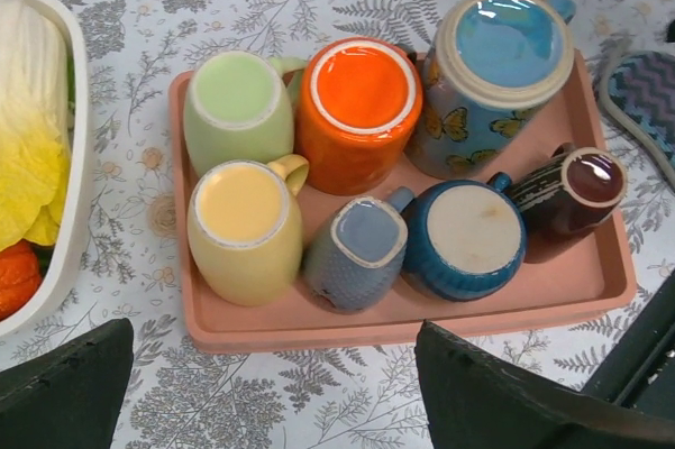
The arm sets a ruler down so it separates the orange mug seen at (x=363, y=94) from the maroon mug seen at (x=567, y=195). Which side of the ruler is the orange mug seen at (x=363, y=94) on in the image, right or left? left
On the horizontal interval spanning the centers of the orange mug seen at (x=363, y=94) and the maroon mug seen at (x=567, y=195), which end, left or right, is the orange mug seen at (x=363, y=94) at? left
